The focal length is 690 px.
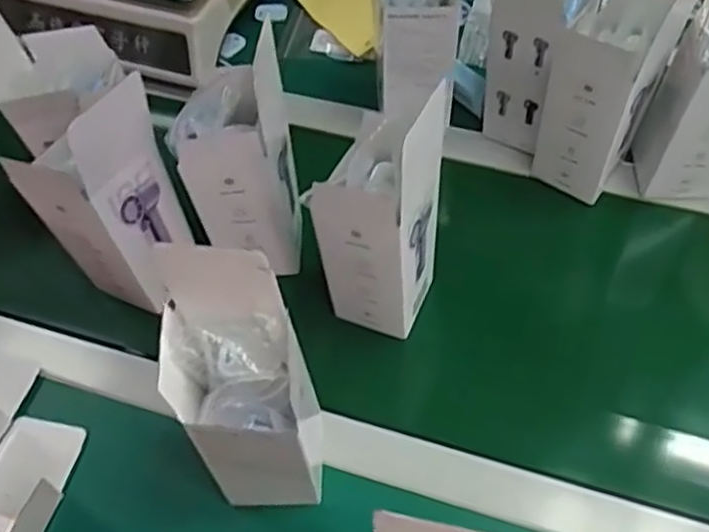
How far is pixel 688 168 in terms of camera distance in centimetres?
64.9

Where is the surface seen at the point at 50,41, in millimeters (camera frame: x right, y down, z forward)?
(-252, -187, 590)

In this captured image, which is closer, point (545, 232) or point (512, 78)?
point (512, 78)

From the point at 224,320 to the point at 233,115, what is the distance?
0.644 ft

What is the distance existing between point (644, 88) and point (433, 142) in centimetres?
22.3

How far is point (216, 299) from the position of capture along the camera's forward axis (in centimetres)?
42.6

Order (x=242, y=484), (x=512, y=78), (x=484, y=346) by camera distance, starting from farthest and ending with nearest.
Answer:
(x=484, y=346) → (x=512, y=78) → (x=242, y=484)

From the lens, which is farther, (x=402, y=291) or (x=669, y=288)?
(x=669, y=288)

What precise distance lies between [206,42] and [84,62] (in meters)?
0.20

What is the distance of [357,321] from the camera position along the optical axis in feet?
2.06

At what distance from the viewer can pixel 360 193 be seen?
486mm

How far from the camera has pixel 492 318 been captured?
80.1cm

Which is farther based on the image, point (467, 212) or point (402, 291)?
point (467, 212)

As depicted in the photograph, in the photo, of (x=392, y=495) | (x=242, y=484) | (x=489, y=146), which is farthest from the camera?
(x=489, y=146)

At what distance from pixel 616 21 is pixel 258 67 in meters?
0.31

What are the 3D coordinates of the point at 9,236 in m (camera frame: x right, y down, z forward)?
(-0.418, -0.036, 0.864)

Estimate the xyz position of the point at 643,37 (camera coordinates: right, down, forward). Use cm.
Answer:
(22.7, -18.0, 53.4)

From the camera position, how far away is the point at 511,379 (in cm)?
82.2

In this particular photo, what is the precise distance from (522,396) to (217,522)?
42.9cm

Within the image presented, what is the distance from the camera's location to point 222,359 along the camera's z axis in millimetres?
441

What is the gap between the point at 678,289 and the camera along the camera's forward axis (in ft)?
2.77

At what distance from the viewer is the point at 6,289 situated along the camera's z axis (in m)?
0.90

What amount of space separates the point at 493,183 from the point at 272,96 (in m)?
0.31
